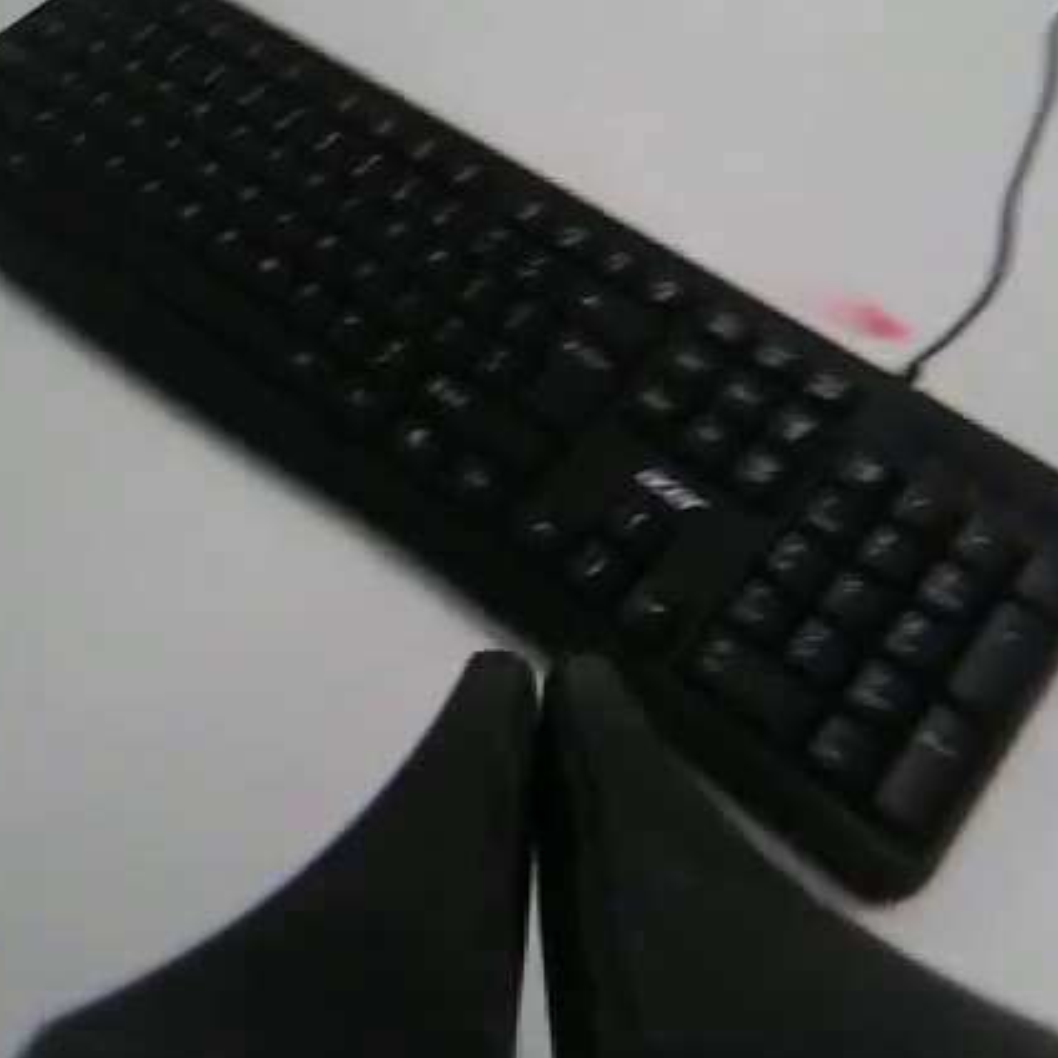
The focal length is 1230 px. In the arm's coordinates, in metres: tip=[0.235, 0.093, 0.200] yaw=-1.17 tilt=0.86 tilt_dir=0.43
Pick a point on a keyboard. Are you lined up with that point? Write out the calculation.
Keyboard: at (837, 585)
Going straight down, the gripper lands at: (535, 1012)
Error right in the image: about 0.085 m
Error up in the image: about 0.110 m
Image right, in the arm's axes = (cos(yaw), sin(yaw)) = (cos(-1.17), sin(-1.17)) = (0.390, -0.921)
Image up, in the arm's axes = (-sin(yaw), cos(yaw)) = (0.921, 0.390)
Move = error right * image right + error up * image up = 0.085 * (0.390, -0.921) + 0.110 * (0.921, 0.390) = (0.134, -0.035) m
Goal = tip + move = (0.235, 0.093) + (0.134, -0.035) = (0.369, 0.058) m
Length of the move = sqrt(0.134^2 + (-0.035)^2) = 0.138 m
Lined up (within 0.02 m)? 0.138 >= 0.02, so no
